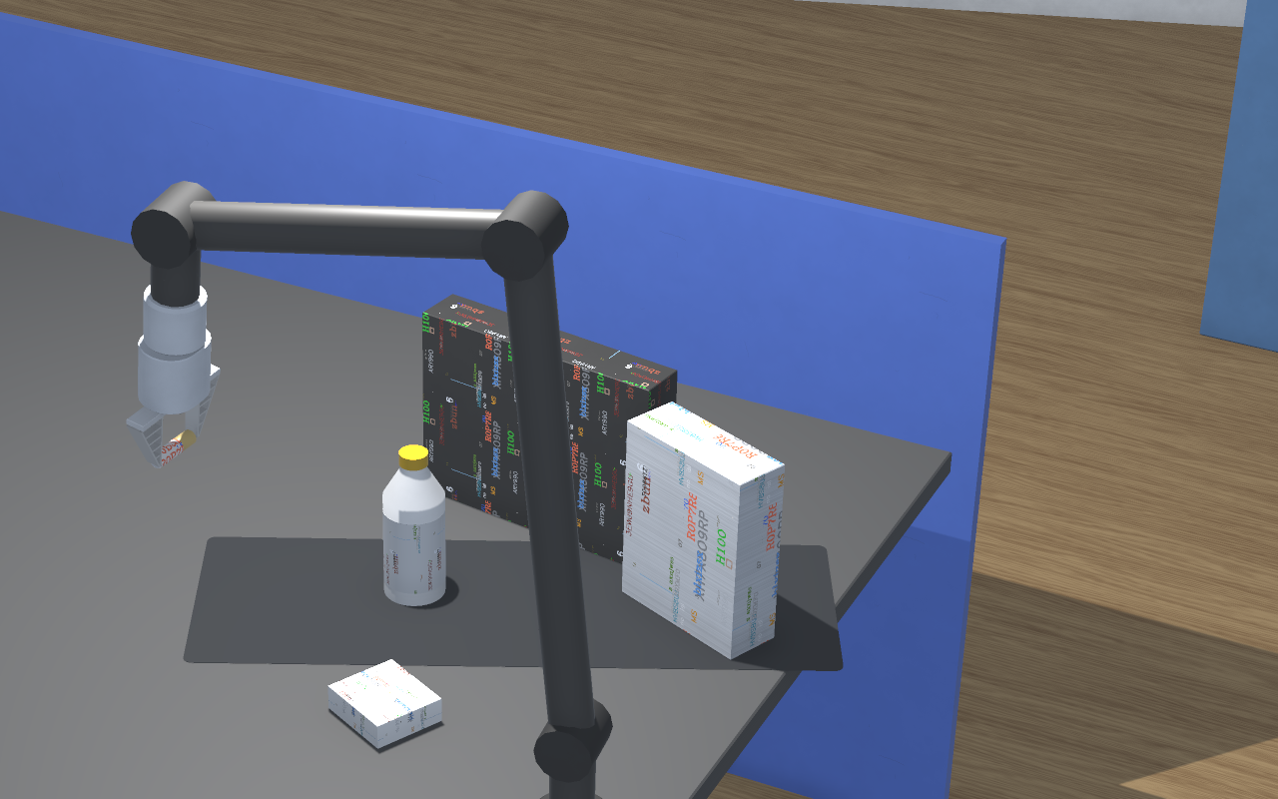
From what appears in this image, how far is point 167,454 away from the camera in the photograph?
2.546 m

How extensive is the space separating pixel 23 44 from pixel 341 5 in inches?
91.56

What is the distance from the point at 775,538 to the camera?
9.387 feet

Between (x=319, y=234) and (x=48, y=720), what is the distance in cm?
67.1

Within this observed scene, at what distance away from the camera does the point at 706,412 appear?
3326mm

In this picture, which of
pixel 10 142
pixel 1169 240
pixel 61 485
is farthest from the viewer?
pixel 1169 240

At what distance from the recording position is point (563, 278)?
3488 millimetres

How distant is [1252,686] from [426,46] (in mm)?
2522

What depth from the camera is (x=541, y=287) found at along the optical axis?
234.7cm

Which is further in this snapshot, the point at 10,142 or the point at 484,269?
the point at 10,142

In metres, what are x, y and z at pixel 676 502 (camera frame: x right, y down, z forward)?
(0.037, 0.103, 2.873)

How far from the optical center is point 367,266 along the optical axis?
3.611 meters

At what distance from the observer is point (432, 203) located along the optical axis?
138.73 inches

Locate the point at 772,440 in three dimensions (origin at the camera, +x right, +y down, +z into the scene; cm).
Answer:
(15.2, 4.7, 327.4)

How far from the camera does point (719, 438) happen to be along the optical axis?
2.863 m

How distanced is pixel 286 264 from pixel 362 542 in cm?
70.6

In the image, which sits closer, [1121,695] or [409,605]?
[409,605]

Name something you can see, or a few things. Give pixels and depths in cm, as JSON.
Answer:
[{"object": "battery", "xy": [177, 446], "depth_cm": 255.7}]
